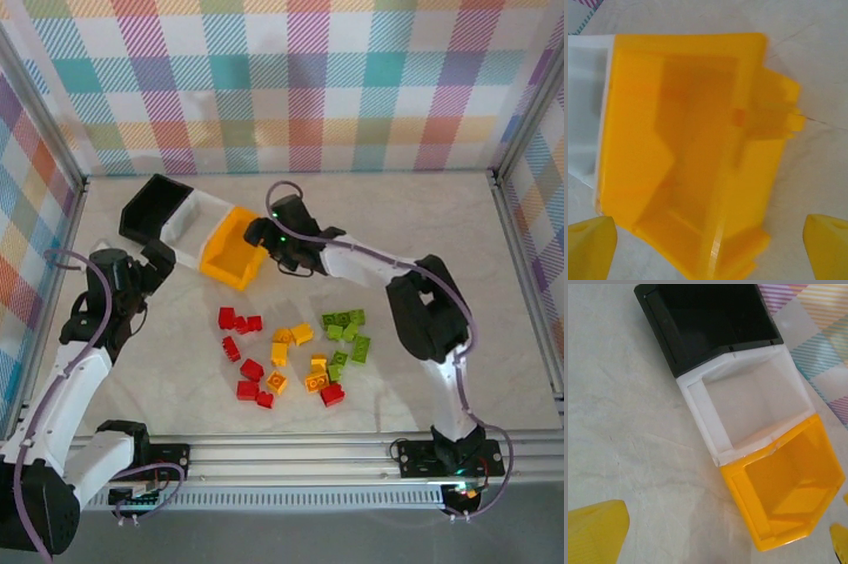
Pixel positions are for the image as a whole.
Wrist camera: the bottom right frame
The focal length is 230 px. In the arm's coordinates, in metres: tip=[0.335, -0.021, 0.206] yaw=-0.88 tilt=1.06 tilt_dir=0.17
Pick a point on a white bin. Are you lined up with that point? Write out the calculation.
White bin: at (700, 412)
Going straight down, the gripper lands at: (615, 518)
Error right in the image ≈ 0.063 m
Error up in the image ≈ 0.120 m
Image right, in the arm's axes = (cos(yaw), sin(yaw)) = (cos(-0.88), sin(-0.88)) = (0.637, -0.771)
Image up, in the arm's axes = (-sin(yaw), cos(yaw)) = (0.771, 0.637)
Move = error right × image right + error up × image up = 0.063 × (0.637, -0.771) + 0.120 × (0.771, 0.637) = (0.133, 0.028) m
New position = tip + move = (0.335, -0.021) + (0.133, 0.028) = (0.468, 0.007) m
Length of the move = √(0.133² + 0.028²) = 0.136 m
Lined up (within 0.02 m)? 0.136 ≥ 0.02, so no
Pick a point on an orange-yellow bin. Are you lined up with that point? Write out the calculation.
Orange-yellow bin: at (738, 499)
Going straight down, the gripper lands at: (615, 518)
Error right in the image ≈ 0.128 m
Error up in the image ≈ 0.023 m
Image right, in the arm's axes = (cos(yaw), sin(yaw)) = (cos(-0.88), sin(-0.88)) = (0.637, -0.771)
Image up, in the arm's axes = (-sin(yaw), cos(yaw)) = (0.771, 0.637)
Move = error right × image right + error up × image up = 0.128 × (0.637, -0.771) + 0.023 × (0.771, 0.637) = (0.099, -0.084) m
New position = tip + move = (0.335, -0.021) + (0.099, -0.084) = (0.434, -0.105) m
Length of the move = √(0.099² + (-0.084)²) = 0.130 m
Lined up (within 0.02 m)? 0.130 ≥ 0.02, so no
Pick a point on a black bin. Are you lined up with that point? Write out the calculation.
Black bin: at (656, 324)
Going straight down, the gripper lands at: (615, 518)
Error right in the image ≈ -0.006 m, after correcting for the viewing angle (in raw pixels, the point is right of the landing spot)
Error up in the image ≈ 0.219 m
Image right, in the arm's axes = (cos(yaw), sin(yaw)) = (cos(-0.88), sin(-0.88)) = (0.637, -0.771)
Image up, in the arm's axes = (-sin(yaw), cos(yaw)) = (0.771, 0.637)
Move = error right × image right + error up × image up = -0.006 × (0.637, -0.771) + 0.219 × (0.771, 0.637) = (0.165, 0.144) m
New position = tip + move = (0.335, -0.021) + (0.165, 0.144) = (0.500, 0.123) m
Length of the move = √(0.165² + 0.144²) = 0.219 m
Lined up (within 0.02 m)? 0.219 ≥ 0.02, so no
